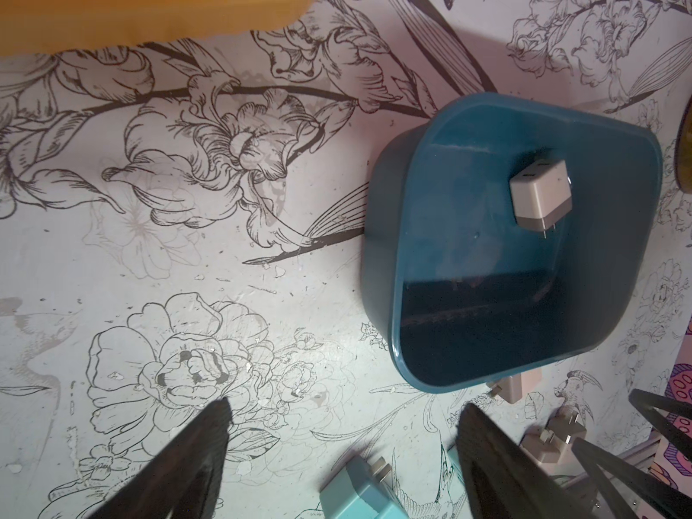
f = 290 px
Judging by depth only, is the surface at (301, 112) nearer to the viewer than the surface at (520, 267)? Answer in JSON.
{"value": true}
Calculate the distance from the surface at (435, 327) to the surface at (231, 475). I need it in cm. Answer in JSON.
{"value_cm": 18.8}
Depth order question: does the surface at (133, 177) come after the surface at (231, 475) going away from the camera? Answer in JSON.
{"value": false}
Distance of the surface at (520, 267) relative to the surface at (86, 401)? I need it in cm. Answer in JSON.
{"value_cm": 34.2}
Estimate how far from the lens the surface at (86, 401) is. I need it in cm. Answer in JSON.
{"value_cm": 16.9}
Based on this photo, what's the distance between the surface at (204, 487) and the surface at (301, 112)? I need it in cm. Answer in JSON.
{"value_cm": 17.2}
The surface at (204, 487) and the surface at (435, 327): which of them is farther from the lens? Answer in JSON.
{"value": "surface at (435, 327)"}
